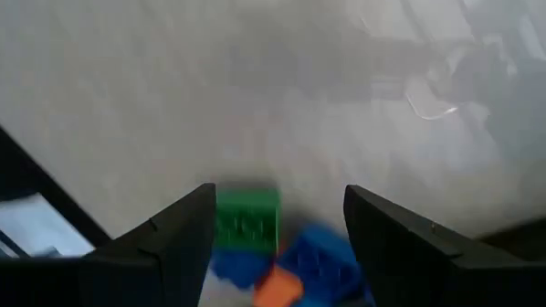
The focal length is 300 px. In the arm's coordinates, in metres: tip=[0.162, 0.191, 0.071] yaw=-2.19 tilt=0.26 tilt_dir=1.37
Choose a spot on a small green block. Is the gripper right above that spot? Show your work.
Small green block: pixel (248, 206)
Where the gripper would land: (300, 126)
Error right in the image: about -0.024 m
Error up in the image: about -0.043 m
Image right, in the arm's axes = (cos(yaw), sin(yaw)) = (cos(-2.19), sin(-2.19)) = (-0.580, -0.814)
Image up, in the arm's axes = (-sin(yaw), cos(yaw)) = (0.814, -0.580)
Move = error right * image right + error up * image up = -0.024 * (-0.580, -0.814) + (-0.043) * (0.814, -0.580) = (-0.021, 0.044) m
Goal = tip + move = (0.162, 0.191) + (-0.021, 0.044) = (0.141, 0.235) m
Length of the move = sqrt((-0.021)^2 + 0.044^2) = 0.049 m
Lined up (within 0.02 m)? 0.049 >= 0.02, so no
